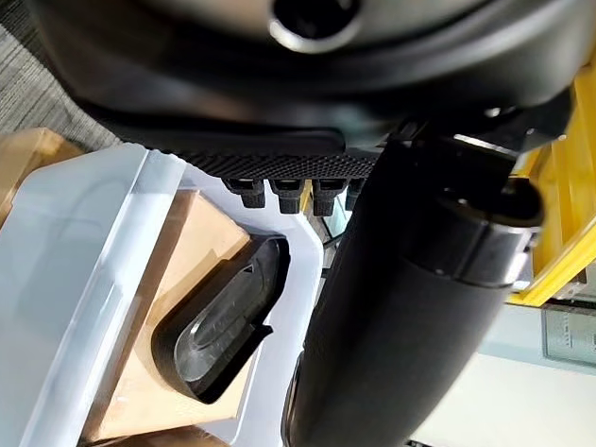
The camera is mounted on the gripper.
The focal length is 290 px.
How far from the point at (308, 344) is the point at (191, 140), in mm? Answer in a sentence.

The real-world distance between the point at (191, 140) and the point at (308, 344) is approximately 59 millimeters.

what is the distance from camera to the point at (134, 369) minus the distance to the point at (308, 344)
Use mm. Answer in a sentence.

The point at (134, 369) sits deeper in the scene than the point at (308, 344), by 205 millimeters.

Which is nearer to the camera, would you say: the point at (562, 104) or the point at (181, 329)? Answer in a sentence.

The point at (562, 104) and the point at (181, 329) differ in depth, and the closer of them is the point at (562, 104).

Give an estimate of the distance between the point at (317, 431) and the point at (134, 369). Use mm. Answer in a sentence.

Going straight from the point at (317, 431) to the point at (134, 369) covers 278 millimeters.

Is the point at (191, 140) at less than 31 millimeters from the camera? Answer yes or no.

No

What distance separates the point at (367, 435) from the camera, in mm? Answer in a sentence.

The range from the camera to the point at (367, 435) is 72 millimeters.

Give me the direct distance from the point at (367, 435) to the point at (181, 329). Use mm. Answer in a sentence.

distance from the point at (367, 435) to the point at (181, 329) is roughly 276 millimeters

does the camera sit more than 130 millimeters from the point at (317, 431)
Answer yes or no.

No

